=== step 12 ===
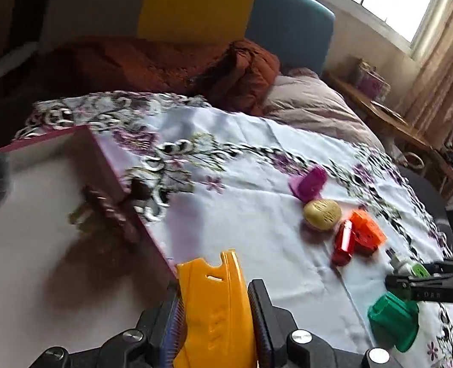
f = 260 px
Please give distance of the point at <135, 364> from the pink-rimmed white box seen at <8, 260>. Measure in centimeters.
Approximately 19.3cm

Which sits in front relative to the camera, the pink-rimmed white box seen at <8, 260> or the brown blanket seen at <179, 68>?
The pink-rimmed white box

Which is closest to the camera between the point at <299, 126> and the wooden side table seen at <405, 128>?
The point at <299, 126>

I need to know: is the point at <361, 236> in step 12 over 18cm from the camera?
Yes

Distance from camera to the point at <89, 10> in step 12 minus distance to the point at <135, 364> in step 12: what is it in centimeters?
Approximately 62.1cm

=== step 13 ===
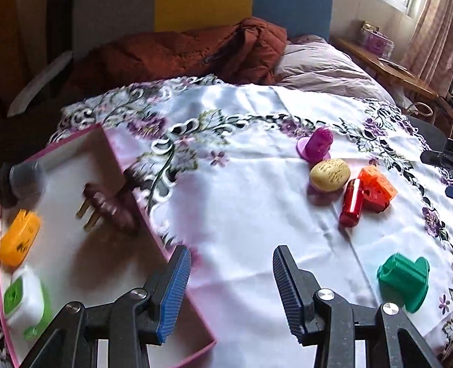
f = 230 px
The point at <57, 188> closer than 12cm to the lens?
No

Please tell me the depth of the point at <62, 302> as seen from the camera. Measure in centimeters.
Approximately 15.3cm

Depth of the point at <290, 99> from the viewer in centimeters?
Approximately 40.8cm

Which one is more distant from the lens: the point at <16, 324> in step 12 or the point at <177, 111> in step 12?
The point at <177, 111> in step 12

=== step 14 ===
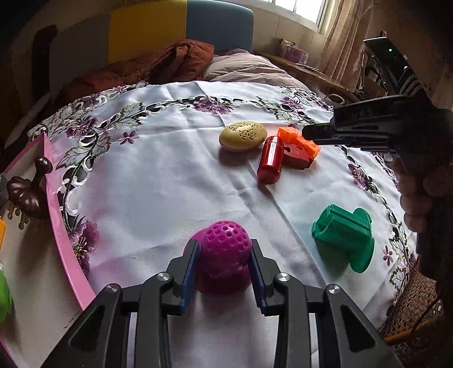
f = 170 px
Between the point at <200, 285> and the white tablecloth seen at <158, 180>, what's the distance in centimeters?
Approximately 10.4cm

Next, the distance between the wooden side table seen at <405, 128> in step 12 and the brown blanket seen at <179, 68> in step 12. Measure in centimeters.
Approximately 106.6cm

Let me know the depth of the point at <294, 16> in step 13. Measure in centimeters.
Approximately 73.6cm

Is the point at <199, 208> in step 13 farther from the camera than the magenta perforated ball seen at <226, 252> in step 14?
Yes

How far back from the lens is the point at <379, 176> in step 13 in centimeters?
Approximately 28.2cm

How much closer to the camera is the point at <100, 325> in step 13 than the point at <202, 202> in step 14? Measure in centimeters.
9.8cm

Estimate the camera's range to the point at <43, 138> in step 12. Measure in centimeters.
Approximately 25.2cm

